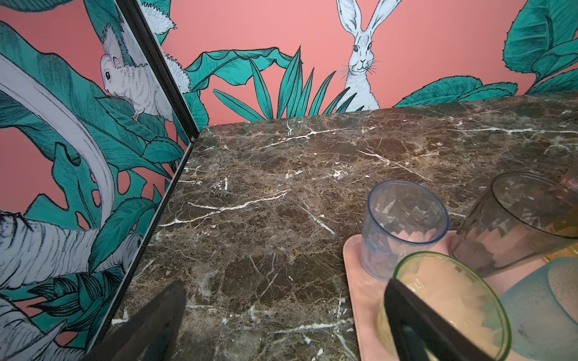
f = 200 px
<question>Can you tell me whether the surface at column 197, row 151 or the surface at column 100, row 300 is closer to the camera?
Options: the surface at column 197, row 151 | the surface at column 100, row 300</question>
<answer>the surface at column 100, row 300</answer>
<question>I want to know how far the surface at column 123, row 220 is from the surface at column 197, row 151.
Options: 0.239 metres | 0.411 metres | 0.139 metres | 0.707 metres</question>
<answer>0.239 metres</answer>
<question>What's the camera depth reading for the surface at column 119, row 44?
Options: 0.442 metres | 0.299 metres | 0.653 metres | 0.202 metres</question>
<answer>0.442 metres</answer>
